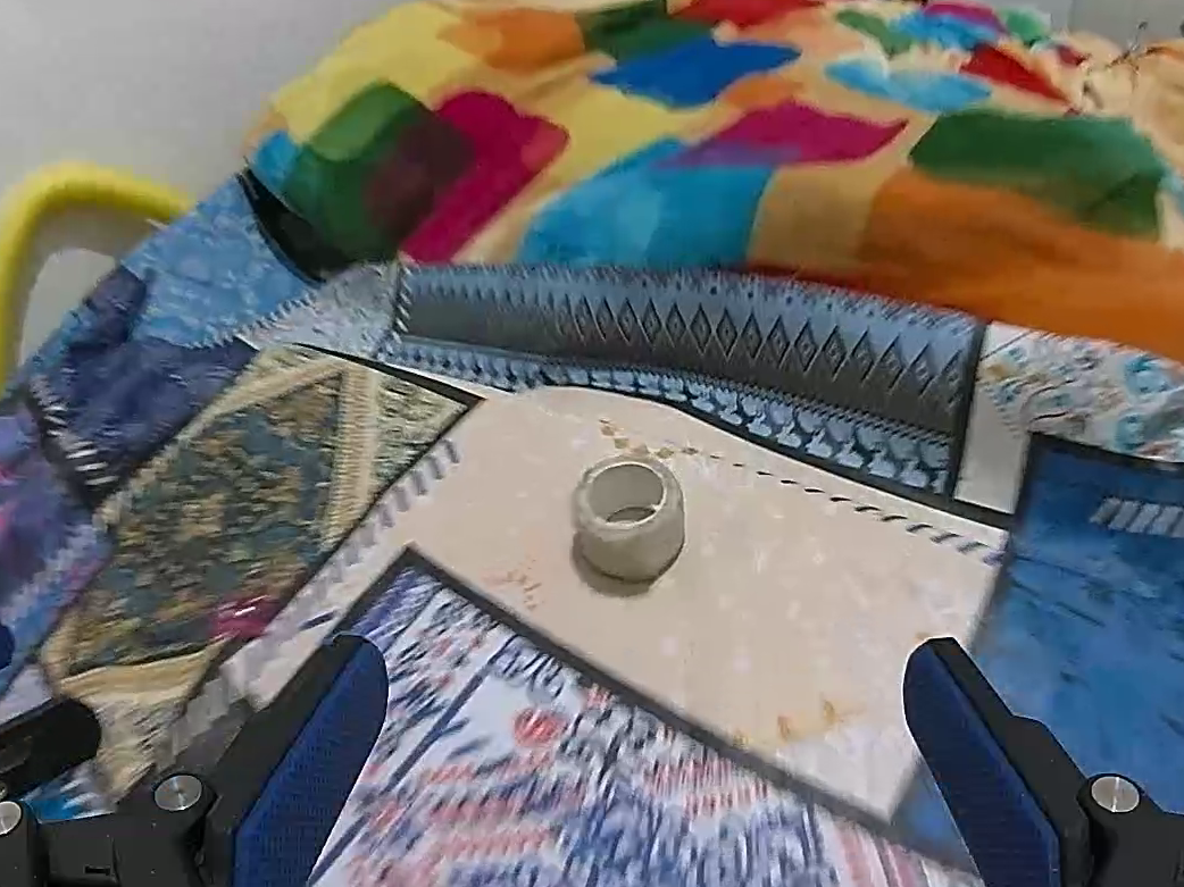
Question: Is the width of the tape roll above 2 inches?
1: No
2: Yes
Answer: 1

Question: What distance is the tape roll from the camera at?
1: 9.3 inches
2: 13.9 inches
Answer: 1

